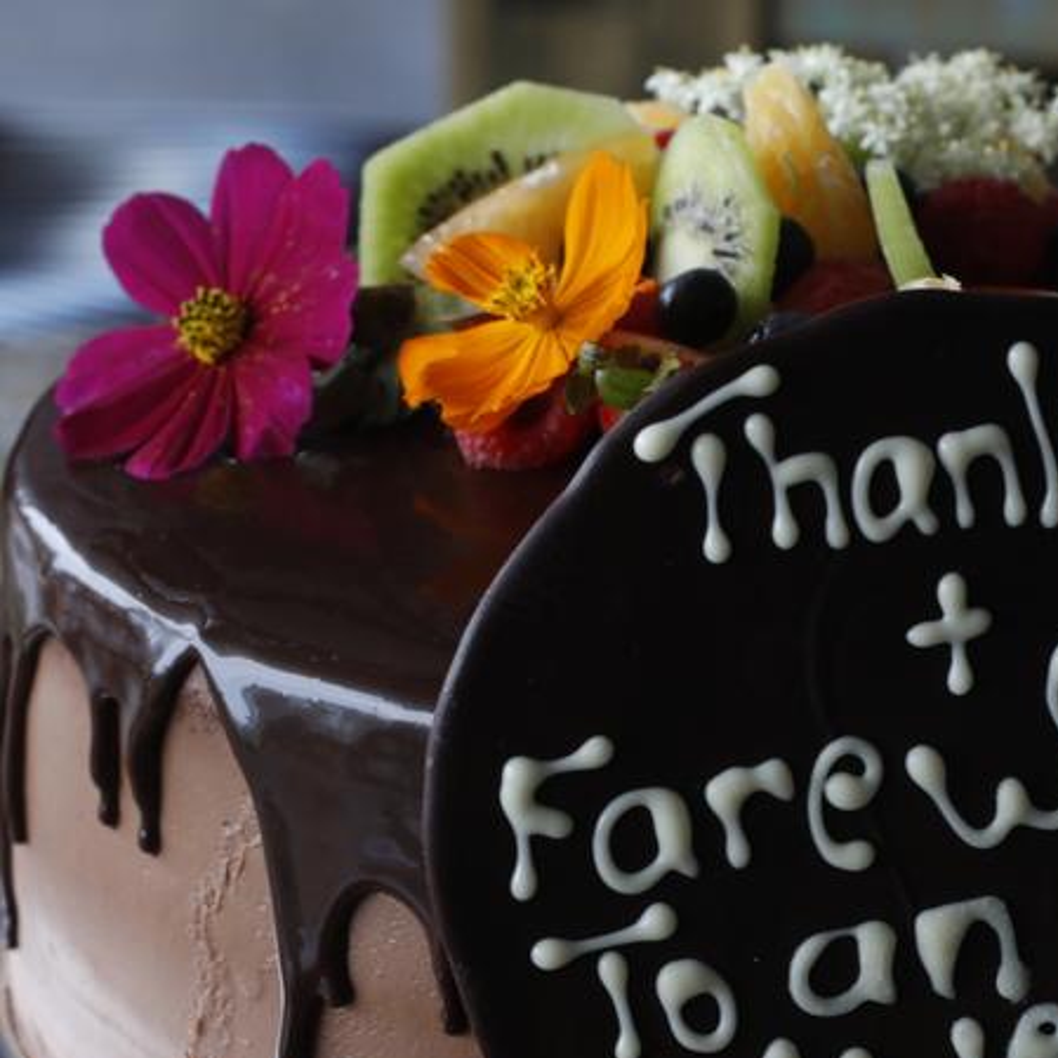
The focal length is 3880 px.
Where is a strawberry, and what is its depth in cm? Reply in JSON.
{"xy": [990, 229], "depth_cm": 61.8}
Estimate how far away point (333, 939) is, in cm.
55.2
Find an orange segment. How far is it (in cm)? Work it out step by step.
Position in the image: (807, 166)
Endpoints: (757, 76), (858, 260)
Apparent span = sqrt((858 - 757)^2 + (260 - 76)^2) = 210 px
Actual span: about 3.3 cm
Depth = focal length * actual span / apparent span = 3880 * 3.3 / 210 = 61.0 cm
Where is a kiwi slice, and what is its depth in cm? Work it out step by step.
Position in the image: (470, 161)
Endpoints: (359, 225), (613, 97)
Apparent span = sqrt((613 - 359)^2 + (225 - 97)^2) = 284 px
Actual span: about 4.7 cm
Depth = focal length * actual span / apparent span = 3880 * 4.7 / 284 = 64.2 cm
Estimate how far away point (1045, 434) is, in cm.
52.8
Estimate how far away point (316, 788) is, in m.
0.546
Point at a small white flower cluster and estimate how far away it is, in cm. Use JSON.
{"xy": [913, 109], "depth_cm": 63.4}
